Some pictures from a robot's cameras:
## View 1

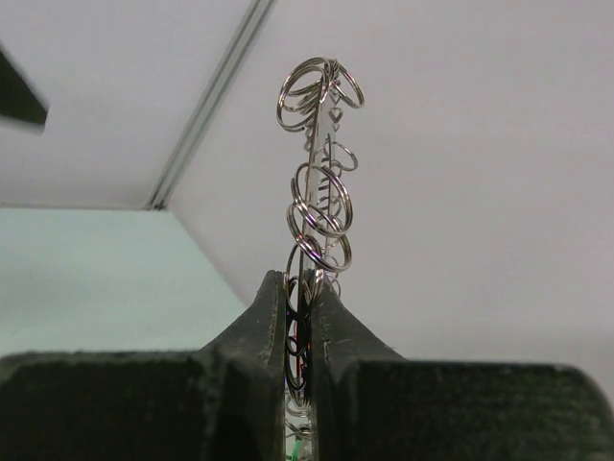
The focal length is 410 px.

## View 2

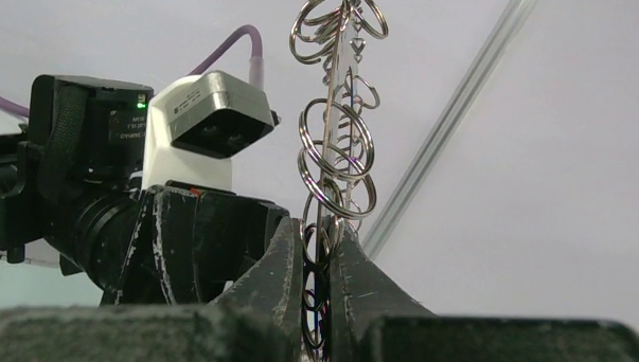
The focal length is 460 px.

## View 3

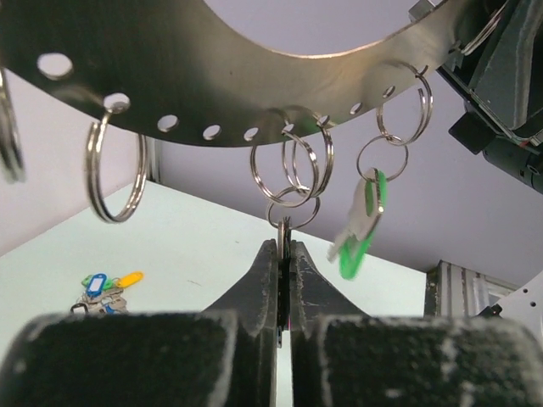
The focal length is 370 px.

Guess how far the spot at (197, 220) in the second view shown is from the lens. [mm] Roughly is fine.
220 mm

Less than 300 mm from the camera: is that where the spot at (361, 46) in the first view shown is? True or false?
false

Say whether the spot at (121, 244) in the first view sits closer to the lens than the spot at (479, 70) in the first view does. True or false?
false

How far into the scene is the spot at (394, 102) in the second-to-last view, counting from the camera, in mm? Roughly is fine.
872 mm

